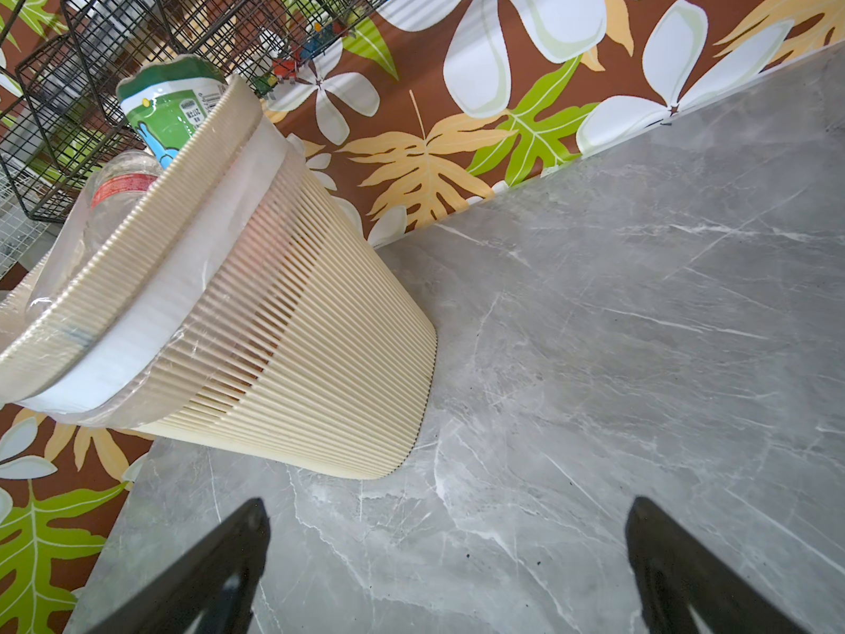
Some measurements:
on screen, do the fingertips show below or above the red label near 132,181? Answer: The fingertips appear below the red label near 132,181 in the shot.
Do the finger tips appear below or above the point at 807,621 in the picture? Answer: In the picture, the finger tips are above the point at 807,621.
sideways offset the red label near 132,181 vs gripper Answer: From here, 20.3 centimetres left.
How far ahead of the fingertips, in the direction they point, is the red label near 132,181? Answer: Close to 17.8 centimetres.
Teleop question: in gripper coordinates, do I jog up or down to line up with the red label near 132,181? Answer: Move the gripper up.
